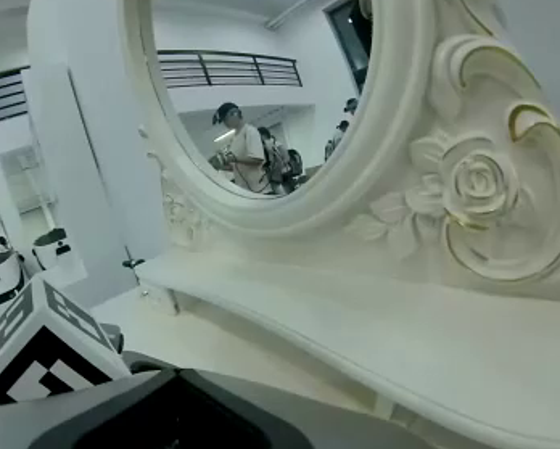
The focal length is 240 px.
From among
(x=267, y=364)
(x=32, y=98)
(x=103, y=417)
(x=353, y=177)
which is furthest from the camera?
(x=32, y=98)

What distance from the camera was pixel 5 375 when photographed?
0.049 metres

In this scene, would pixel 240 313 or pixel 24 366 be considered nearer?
pixel 24 366

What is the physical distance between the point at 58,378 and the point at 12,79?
4.352 m

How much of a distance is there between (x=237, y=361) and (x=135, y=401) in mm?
270

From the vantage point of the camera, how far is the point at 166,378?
0.264ft

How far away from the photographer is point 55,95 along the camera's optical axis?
79.8cm

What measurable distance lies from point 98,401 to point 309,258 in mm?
298

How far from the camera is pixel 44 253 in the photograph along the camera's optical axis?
5.488 ft

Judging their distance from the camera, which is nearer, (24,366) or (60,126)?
(24,366)

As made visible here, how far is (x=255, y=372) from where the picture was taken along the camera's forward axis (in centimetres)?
27.7

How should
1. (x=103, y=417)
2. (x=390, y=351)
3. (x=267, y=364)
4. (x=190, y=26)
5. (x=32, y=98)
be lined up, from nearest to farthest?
(x=103, y=417), (x=390, y=351), (x=267, y=364), (x=190, y=26), (x=32, y=98)

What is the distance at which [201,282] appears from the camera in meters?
0.357

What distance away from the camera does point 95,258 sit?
3.059 ft

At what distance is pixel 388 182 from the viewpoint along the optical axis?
0.798 ft

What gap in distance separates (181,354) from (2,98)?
4.153 meters

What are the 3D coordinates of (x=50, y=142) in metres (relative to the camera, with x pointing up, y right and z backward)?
(0.443, -1.028, -0.789)

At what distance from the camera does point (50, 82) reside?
776 mm

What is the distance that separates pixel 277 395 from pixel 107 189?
1.258 meters

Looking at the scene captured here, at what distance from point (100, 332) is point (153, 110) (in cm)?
48.9

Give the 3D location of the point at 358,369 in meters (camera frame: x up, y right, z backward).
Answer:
(-0.099, 0.062, -0.164)

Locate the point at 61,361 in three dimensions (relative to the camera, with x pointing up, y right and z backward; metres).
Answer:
(-0.064, -0.095, -0.070)

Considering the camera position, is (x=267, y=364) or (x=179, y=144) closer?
(x=267, y=364)
